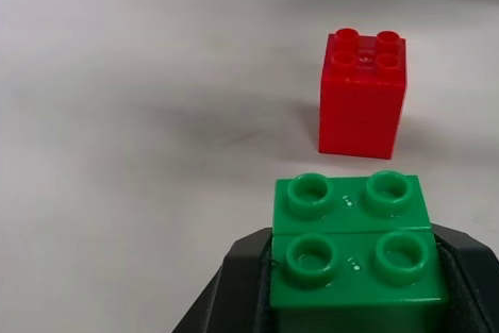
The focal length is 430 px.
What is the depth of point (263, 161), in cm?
17.7
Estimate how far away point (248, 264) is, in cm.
7.5
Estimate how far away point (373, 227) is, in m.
0.086
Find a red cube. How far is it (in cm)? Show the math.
Position in the image: (364, 67)
Edge pixels: (358, 155), (366, 36)
Apparent size = √((366 - 358)² + (155 - 36)²) = 119 px
Actual size ≈ 4.8 cm
Distance = focal length × actual size / apparent size = 430 × 4.8 / 119 = 17.3 cm
